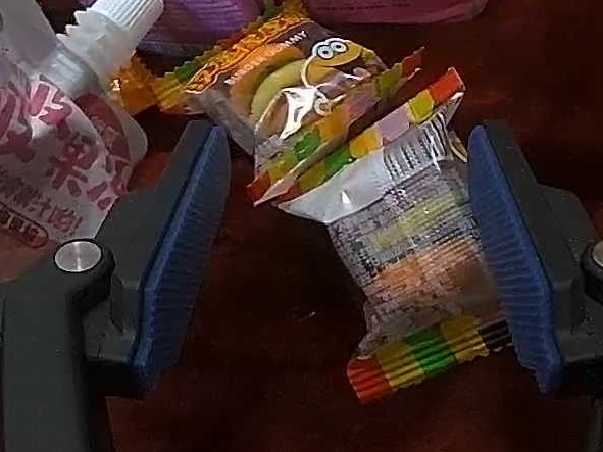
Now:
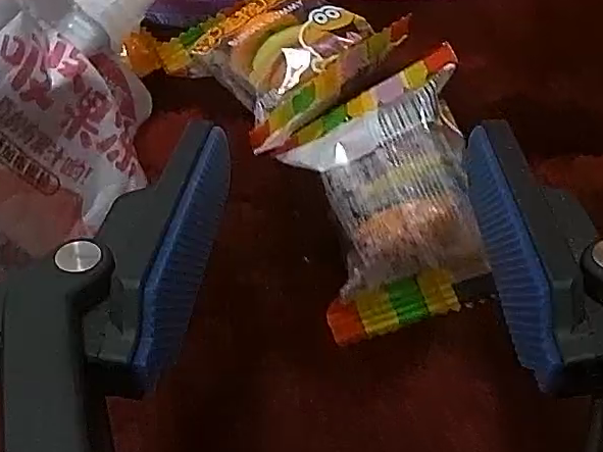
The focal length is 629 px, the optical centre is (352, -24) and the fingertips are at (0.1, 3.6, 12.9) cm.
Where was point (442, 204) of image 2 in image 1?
[461, 250]
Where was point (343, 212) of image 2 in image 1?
[353, 266]
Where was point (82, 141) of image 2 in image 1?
[70, 189]
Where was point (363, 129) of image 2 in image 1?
[368, 171]
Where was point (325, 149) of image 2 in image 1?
[330, 196]
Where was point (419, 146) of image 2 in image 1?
[432, 189]
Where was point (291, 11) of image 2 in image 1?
[293, 43]
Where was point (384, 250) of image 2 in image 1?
[402, 304]
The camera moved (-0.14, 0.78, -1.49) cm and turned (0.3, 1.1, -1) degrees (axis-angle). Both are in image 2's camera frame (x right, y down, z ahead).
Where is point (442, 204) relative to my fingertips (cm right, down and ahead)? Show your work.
Same point in image 1: (461, 250)
Lens distortion: too large to triangulate
Depth ≈ 12.6 cm
Right of the camera ≈ 1.9 cm
Down from the camera ≈ 4.8 cm
From the fingertips = (right, down, depth) - fingertips = (1.9, 4.8, 12.6) - (0.1, 3.6, 12.9) = (1.8, 1.2, -0.3) cm
Between the fingers? maybe
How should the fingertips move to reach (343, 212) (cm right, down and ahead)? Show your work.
Same point in image 1: (353, 266)
Lens distortion: too large to triangulate
Depth ≈ 13.4 cm
Right of the camera ≈ -0.2 cm
Down from the camera ≈ 5.3 cm
From the fingertips = (right, down, depth) - fingertips = (-0.2, 5.3, 13.4) - (0.1, 3.6, 12.9) = (-0.3, 1.7, 0.5) cm
Between the fingers? maybe
